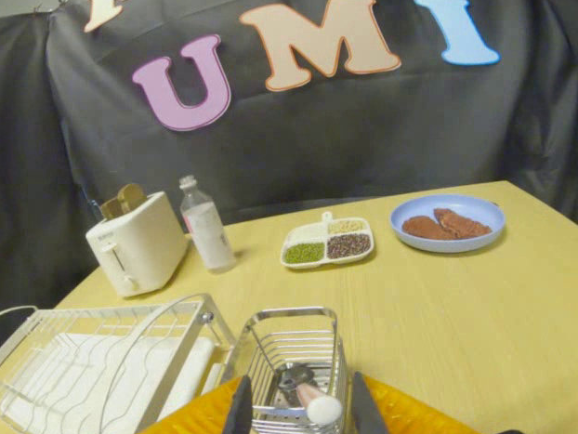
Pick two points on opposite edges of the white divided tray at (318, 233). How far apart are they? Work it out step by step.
True size ≈ 15.5 cm
Edges: (282, 244), (372, 233)
Size in pixels = √((372 − 282)² + (244 − 233)²) = 91 px
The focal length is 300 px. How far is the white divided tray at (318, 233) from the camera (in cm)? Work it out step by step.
Depth = focal length × true size / size in pixels = 300 × 15.5 / 91 = 51.1 cm
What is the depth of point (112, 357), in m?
0.36
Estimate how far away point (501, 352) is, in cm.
24.1
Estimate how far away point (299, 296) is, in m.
0.41
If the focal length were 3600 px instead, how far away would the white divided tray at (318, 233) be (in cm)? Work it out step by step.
Depth = focal length × true size / size in pixels = 3600 × 15.5 / 91 = 613.2 cm
